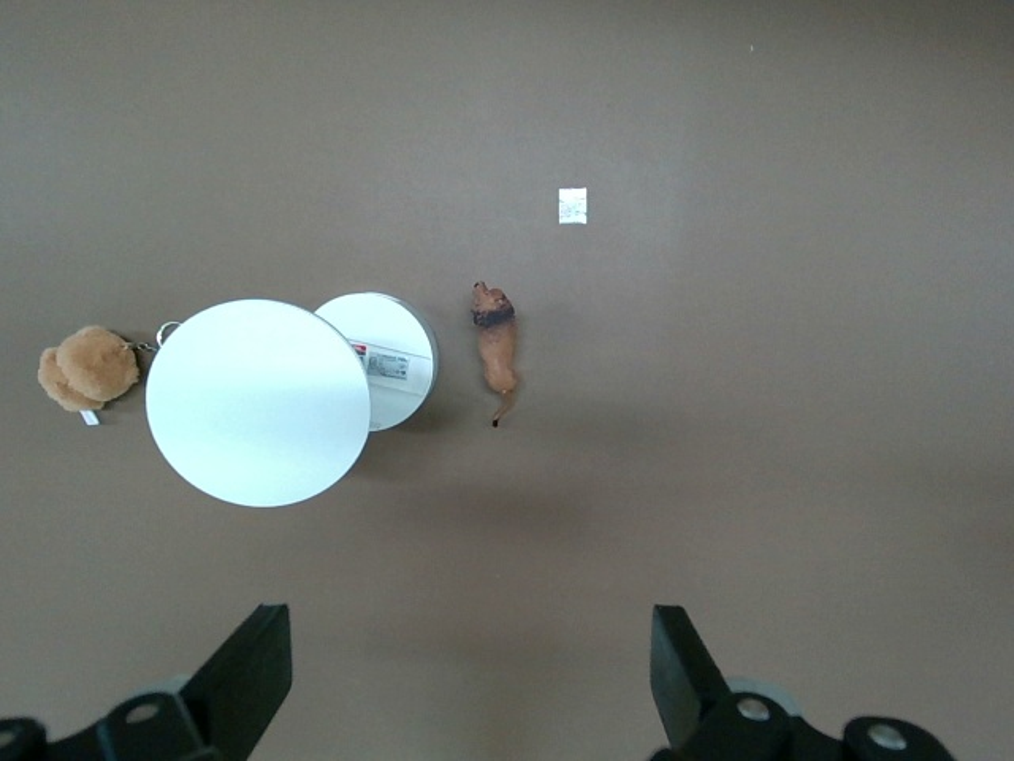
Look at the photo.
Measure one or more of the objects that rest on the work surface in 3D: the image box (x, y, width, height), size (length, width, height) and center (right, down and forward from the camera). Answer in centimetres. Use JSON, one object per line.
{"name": "brown animal figurine", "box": [472, 281, 46, 145], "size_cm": [12.2, 3.1, 7.5], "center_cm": [-0.8, -1.8, 51.4]}
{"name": "brown plush keychain", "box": [38, 327, 101, 85], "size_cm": [7.3, 6.2, 4.2], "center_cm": [-36.5, -0.9, 53.9]}

